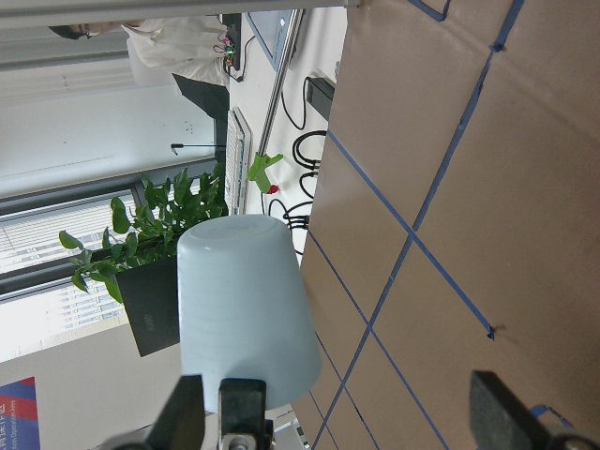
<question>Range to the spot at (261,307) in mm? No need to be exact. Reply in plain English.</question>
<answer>Relative to the camera, the spot at (261,307) sits at a depth of 218 mm.</answer>
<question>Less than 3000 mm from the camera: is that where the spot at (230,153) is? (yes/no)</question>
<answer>Yes.</answer>
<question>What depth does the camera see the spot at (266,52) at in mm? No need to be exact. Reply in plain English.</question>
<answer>Seen from the camera, the spot at (266,52) lies at a depth of 960 mm.</answer>
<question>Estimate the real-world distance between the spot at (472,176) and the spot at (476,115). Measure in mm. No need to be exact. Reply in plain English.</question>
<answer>Between the spot at (472,176) and the spot at (476,115), the distance is 63 mm.</answer>
